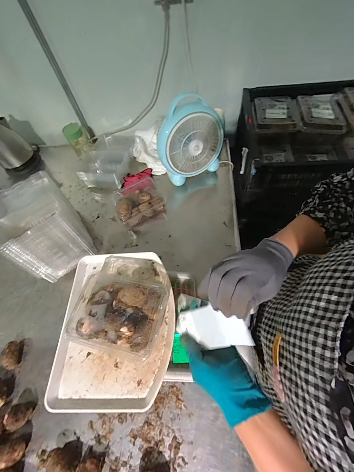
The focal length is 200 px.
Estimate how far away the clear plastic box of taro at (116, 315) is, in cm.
39.3
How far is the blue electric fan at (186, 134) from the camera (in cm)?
65.2
